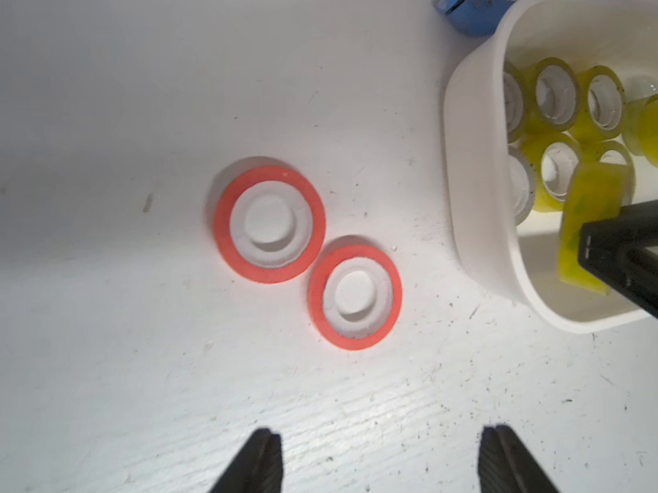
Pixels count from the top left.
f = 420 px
**To pick up the tape at <268, 223>, how wide is it across?**
52 millimeters

**Find which of the tape at <268, 223> and the blue clip at <473, 14> lies farther from the camera.**
The blue clip

